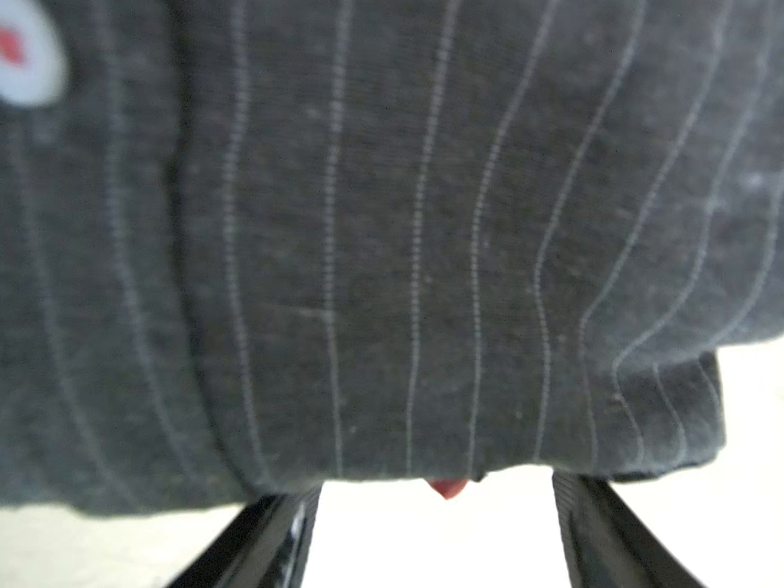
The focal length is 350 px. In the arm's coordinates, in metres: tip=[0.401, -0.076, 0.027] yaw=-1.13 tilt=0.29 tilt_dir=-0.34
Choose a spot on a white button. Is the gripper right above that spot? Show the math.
White button: pixel (25, 34)
Going straight down, the gripper lands at: (424, 428)
Gap right in the image: about -0.057 m
Gap up in the image: about 0.088 m
Image right, in the arm's axes = (cos(yaw), sin(yaw)) = (cos(-1.13), sin(-1.13)) = (0.427, -0.904)
Image up, in the arm's axes = (-sin(yaw), cos(yaw)) = (0.904, 0.427)
Move = gap right * image right + gap up * image up = -0.057 * (0.427, -0.904) + 0.088 * (0.904, 0.427) = (0.055, 0.089) m
Goal = tip + move = (0.401, -0.076) + (0.055, 0.089) = (0.456, 0.013) m
Length of the move = sqrt(0.055^2 + 0.089^2) = 0.105 m
Lined up (within 0.02 m)? 0.105 >= 0.02, so no
